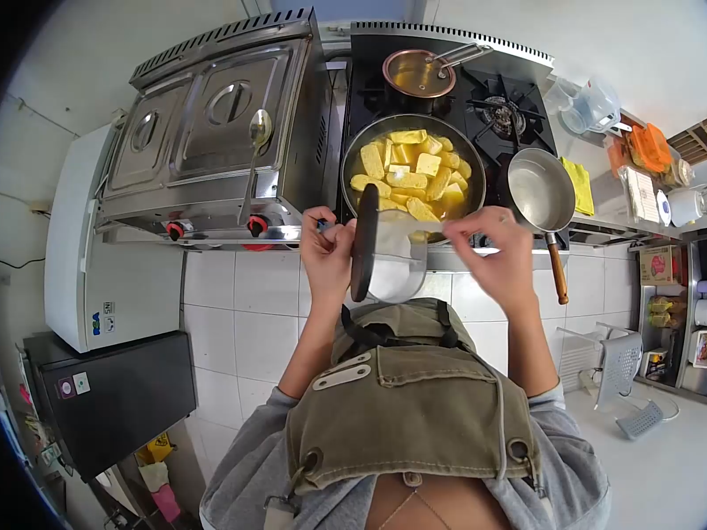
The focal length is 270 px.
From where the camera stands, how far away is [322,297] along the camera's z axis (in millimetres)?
324

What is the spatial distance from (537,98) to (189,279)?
1.93 meters

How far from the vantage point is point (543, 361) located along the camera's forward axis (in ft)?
0.88

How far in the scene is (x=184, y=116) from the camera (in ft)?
1.40

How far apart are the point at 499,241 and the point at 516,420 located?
6.84 inches

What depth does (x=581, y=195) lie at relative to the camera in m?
0.59

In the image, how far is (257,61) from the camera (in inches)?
17.52

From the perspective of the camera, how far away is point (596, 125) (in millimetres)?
535

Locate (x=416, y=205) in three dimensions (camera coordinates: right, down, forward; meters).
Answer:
(0.123, -0.118, 0.520)

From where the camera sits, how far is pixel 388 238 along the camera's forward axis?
39.2 cm

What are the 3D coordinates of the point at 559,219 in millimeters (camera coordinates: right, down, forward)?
(496, -112, 510)

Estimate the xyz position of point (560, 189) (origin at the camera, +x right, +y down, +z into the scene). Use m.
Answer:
(0.499, -0.187, 0.497)

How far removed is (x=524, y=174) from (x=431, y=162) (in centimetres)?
25.6

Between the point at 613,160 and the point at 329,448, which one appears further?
the point at 613,160

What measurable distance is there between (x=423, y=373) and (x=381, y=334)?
0.667ft

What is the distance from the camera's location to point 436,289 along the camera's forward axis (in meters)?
1.37

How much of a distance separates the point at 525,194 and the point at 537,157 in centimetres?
10.4

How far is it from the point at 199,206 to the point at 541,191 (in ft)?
2.90

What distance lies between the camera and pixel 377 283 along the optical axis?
1.267ft
